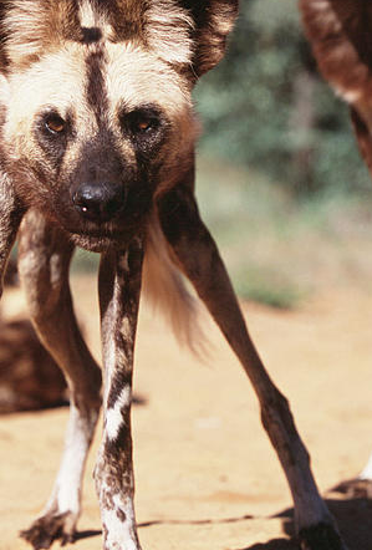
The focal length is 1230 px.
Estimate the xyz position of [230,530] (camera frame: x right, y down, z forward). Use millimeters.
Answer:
(150, 860, 4213)

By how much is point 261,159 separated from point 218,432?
10920 mm

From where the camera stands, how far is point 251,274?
34.2 ft

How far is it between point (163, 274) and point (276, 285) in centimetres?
627

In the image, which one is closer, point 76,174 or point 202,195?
point 76,174

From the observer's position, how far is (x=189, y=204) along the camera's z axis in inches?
146

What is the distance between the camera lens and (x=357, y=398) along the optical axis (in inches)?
276

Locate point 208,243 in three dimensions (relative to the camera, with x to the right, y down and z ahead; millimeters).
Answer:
(68, -97, 3748)

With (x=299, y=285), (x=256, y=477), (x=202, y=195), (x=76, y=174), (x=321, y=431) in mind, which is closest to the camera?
(x=76, y=174)

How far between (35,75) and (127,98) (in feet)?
0.89

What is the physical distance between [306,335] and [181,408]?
7.56ft

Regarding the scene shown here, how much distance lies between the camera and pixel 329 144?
16.3 m

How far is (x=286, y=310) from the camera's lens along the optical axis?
389 inches

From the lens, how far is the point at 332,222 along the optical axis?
14.0 meters

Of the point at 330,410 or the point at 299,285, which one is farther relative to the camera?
the point at 299,285

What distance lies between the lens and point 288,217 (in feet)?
47.7

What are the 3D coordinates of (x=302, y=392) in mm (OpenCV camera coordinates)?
(668, 670, 7123)

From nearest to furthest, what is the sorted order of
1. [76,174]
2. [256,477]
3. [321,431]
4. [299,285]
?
[76,174], [256,477], [321,431], [299,285]

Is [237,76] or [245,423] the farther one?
[237,76]

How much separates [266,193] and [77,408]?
1205 centimetres

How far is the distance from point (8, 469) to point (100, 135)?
2.56 metres

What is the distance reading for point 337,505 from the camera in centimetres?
468

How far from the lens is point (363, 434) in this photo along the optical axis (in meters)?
6.16
